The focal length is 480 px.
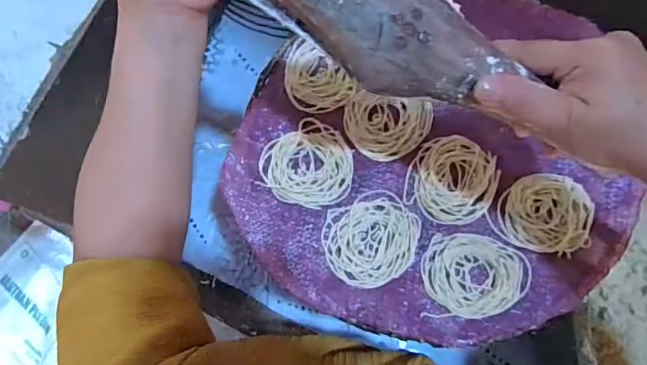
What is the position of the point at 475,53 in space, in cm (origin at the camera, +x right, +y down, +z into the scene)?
(8.6, -7.3, 29.1)

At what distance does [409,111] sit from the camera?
0.45m

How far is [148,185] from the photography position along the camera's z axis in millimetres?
327

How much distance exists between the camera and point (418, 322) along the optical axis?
0.41m

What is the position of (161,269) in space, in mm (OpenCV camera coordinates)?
(-112, 60, 318)

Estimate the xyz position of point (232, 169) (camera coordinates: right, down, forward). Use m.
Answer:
(-0.081, -0.012, 0.422)

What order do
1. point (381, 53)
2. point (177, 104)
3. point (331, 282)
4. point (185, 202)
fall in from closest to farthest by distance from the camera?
point (381, 53)
point (177, 104)
point (185, 202)
point (331, 282)

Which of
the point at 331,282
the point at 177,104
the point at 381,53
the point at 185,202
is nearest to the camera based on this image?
the point at 381,53

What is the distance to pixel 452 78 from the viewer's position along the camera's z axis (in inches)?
11.53

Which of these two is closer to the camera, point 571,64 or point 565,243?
point 571,64

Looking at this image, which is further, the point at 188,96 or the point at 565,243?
the point at 565,243

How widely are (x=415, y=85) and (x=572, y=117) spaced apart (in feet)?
0.28

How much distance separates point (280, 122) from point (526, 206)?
0.747ft

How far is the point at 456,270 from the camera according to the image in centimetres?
42.0

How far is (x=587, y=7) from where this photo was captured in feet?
2.28

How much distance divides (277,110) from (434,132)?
0.475ft

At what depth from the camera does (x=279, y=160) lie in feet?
1.43

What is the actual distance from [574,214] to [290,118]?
0.847ft

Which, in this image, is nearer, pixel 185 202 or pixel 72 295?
pixel 72 295

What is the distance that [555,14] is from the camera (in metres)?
0.48

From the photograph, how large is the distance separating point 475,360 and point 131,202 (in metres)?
0.48

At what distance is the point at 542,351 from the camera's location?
60.5cm

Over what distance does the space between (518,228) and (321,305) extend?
183mm
